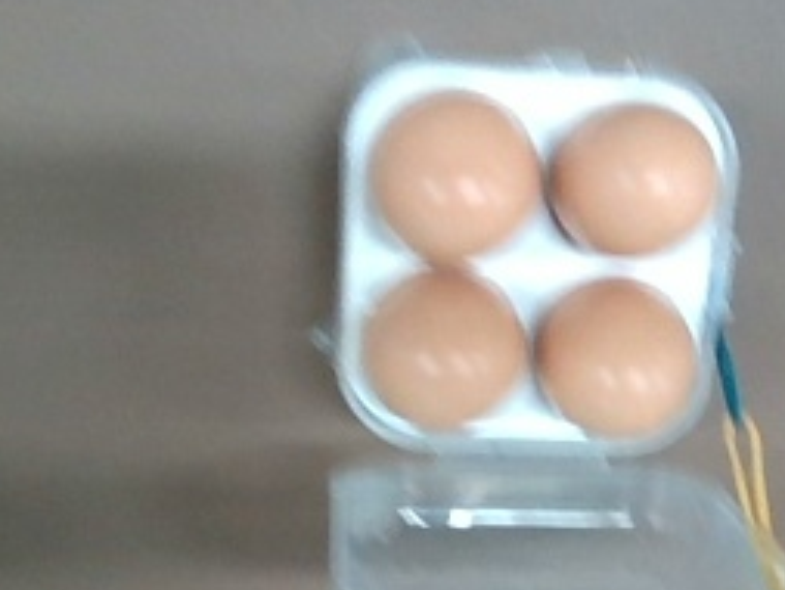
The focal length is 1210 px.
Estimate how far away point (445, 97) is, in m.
0.293
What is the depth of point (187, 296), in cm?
34.0
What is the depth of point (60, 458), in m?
0.350
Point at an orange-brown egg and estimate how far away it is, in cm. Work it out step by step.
Position in the image: (442, 336)
Opposite edges: (371, 384), (512, 313)
Size in the image = √((512 − 371)² + (384 − 313)²) = 158 px
Physical size ≈ 4.1 cm
Depth = focal length × physical size / size in the image = 1210 × 4.1 / 158 = 31.4 cm
